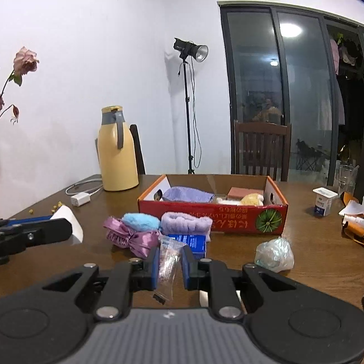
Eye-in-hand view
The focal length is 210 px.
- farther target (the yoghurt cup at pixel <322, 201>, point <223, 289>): yoghurt cup at pixel <322, 201>
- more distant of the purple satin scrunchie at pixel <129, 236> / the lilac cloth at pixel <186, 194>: lilac cloth
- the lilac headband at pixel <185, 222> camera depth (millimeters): 390
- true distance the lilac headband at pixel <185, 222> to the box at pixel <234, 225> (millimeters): 108
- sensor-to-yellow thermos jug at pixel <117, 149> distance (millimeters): 697
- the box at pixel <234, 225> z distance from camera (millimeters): 419
